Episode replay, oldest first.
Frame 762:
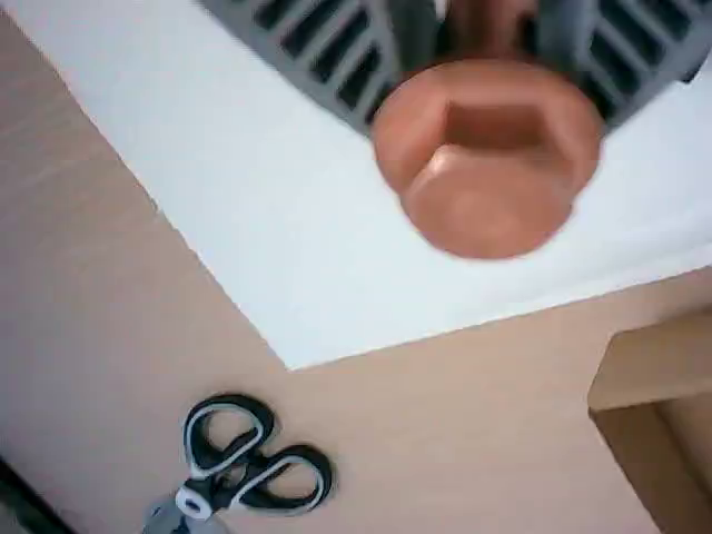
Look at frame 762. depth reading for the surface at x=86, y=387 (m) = 0.274
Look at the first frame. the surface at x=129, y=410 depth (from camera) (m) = 0.276
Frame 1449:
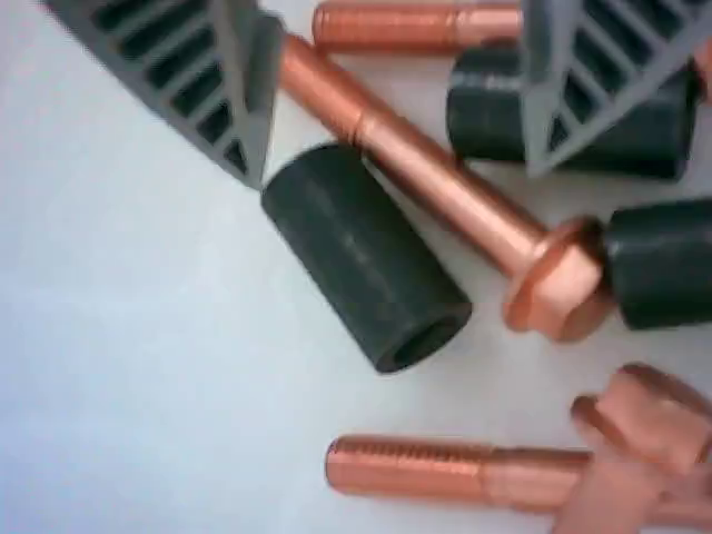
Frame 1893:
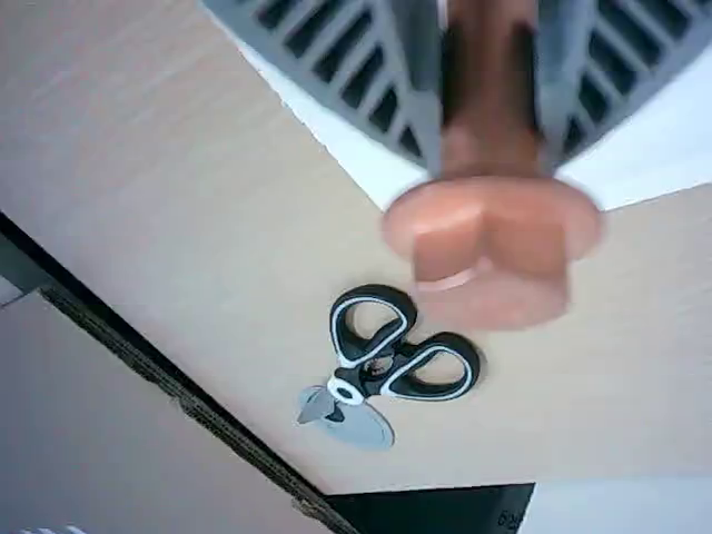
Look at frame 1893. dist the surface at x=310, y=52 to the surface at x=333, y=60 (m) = 0.004
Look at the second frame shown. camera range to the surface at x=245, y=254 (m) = 0.161
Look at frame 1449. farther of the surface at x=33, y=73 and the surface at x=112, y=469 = surface at x=112, y=469
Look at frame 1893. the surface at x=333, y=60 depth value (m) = 0.077
